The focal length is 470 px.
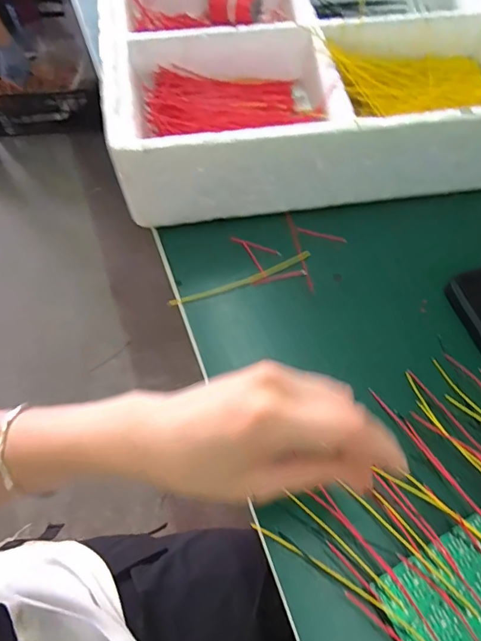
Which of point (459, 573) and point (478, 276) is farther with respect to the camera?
point (478, 276)

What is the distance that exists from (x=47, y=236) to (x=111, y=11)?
1.291 m

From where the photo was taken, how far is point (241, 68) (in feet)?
1.606

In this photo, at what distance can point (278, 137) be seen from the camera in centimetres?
37.7

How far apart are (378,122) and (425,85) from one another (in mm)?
116

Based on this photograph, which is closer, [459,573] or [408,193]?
[459,573]

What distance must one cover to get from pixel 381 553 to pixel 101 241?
1443 millimetres

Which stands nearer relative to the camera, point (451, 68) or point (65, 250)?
point (451, 68)

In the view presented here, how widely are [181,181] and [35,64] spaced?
1.862m

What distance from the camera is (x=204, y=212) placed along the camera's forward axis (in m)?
0.430

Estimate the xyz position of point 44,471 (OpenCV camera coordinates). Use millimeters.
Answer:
(-116, 91, 280)

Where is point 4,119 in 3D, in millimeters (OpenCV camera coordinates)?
(-788, -659, 1779)

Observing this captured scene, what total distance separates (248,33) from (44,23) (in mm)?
1897

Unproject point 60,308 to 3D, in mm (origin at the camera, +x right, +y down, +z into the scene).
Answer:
(-571, -25, 1579)

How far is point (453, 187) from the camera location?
1.443 ft

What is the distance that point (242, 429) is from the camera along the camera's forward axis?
0.672ft

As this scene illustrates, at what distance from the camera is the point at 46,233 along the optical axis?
1.667 metres

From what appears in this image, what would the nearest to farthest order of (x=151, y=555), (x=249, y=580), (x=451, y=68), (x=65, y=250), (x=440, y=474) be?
1. (x=440, y=474)
2. (x=249, y=580)
3. (x=151, y=555)
4. (x=451, y=68)
5. (x=65, y=250)

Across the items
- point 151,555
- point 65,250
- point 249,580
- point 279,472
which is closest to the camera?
point 279,472

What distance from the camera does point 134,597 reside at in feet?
1.218

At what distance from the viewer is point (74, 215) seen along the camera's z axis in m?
1.643

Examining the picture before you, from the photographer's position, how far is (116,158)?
1.260 feet

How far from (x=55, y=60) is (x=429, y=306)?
75.81 inches
